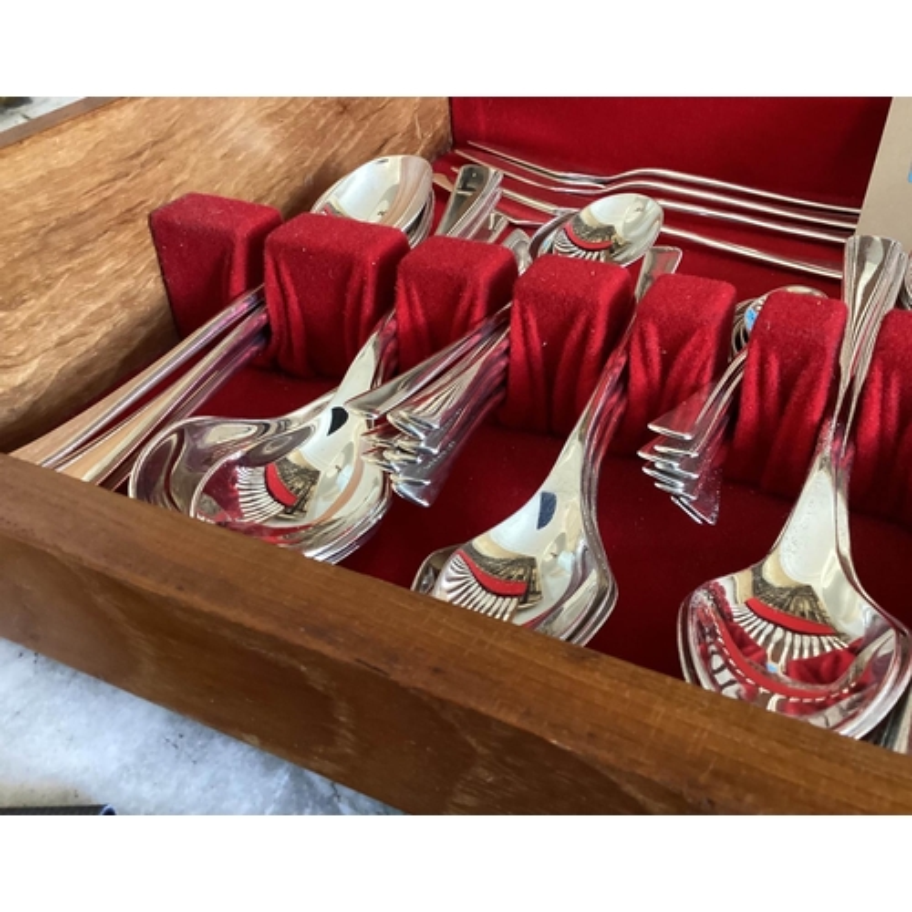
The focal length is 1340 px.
What's the real length of the red velvet divider located at [785, 391], longest dimension?
0.063 meters
Straight-line distance, the stacked spoon located at [704, 427] to the silver fork located at [661, 174]?
0.257 meters
I need to know which of the silver fork located at [661, 174] and the red velvet divider located at [785, 391] is farther from the camera.
the silver fork
Measure the silver spoon located at [548, 529] to the red velvet divider located at [785, 391], straight line.
0.090 meters
Tell me the distance from the viewpoint to the stacked spoon located at [704, 427].
0.419 meters
distance from camera to the fork handle located at [756, 254]?
0.579 meters
